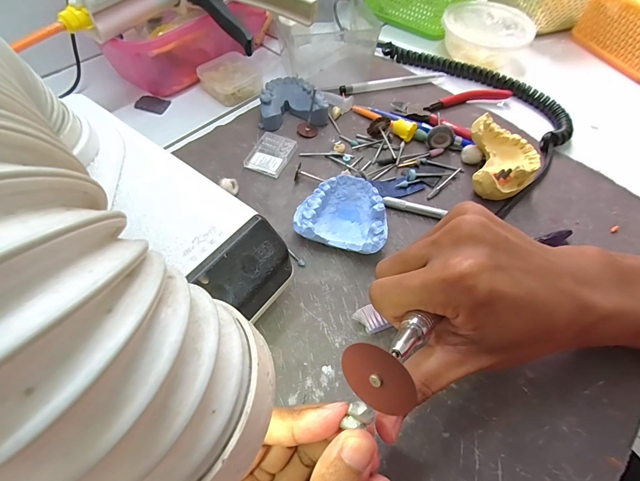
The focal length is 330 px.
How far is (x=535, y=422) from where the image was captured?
199mm

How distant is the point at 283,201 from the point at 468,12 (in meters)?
0.35

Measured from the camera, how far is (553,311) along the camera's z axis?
15.5 centimetres

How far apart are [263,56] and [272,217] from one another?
0.25m

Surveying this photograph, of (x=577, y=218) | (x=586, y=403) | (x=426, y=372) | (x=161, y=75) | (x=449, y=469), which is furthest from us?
(x=161, y=75)

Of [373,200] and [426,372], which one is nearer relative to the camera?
[426,372]

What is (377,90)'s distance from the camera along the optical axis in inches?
14.85

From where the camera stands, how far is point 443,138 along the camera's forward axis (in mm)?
315

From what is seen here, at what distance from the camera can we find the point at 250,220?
0.626 feet

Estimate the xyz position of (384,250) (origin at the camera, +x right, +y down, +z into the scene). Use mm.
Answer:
(51, 8, 263)

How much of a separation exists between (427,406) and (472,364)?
0.195ft

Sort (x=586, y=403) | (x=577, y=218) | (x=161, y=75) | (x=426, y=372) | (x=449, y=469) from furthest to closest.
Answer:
1. (x=161, y=75)
2. (x=577, y=218)
3. (x=586, y=403)
4. (x=449, y=469)
5. (x=426, y=372)

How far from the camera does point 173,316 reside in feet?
0.25

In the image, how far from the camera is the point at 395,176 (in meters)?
0.30

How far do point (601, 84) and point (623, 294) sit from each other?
426mm

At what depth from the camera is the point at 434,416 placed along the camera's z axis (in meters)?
0.20

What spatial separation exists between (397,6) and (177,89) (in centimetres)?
30.3

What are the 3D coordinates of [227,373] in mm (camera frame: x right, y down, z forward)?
(-24, 35, 88)

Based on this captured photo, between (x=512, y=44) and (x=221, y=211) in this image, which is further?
(x=512, y=44)

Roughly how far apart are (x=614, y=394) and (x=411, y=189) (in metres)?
0.20

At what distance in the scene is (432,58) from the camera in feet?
1.30

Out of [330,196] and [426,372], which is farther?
[330,196]

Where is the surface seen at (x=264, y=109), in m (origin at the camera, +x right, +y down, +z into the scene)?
(-0.053, -0.125, 0.321)
